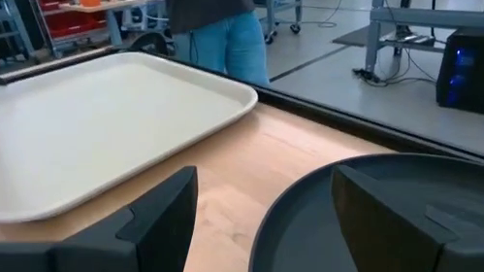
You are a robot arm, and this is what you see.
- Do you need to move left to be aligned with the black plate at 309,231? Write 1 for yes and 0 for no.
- 0
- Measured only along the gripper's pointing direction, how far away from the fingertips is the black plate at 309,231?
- Around 0.097 metres.
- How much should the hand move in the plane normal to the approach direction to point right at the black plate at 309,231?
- 0.047 metres right and 0.103 metres down.
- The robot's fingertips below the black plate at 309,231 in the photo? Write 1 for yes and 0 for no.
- 0.
